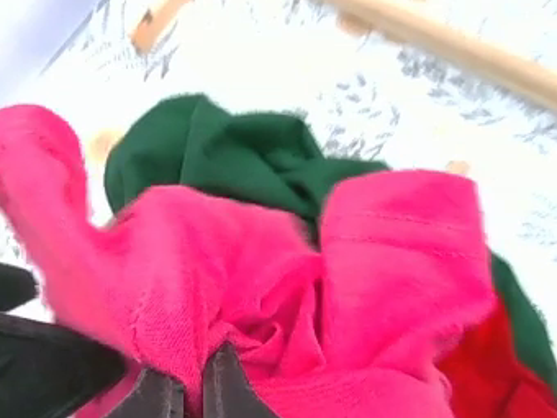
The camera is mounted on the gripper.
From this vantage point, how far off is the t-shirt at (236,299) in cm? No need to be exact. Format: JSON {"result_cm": 15}
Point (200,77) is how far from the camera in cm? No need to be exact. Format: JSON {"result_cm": 63}
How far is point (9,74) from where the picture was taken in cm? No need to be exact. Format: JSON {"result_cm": 70}
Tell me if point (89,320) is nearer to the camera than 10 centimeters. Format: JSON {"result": false}
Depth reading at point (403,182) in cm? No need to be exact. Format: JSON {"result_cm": 18}
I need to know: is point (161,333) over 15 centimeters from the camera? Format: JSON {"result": false}
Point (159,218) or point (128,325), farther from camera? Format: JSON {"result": "point (159,218)"}
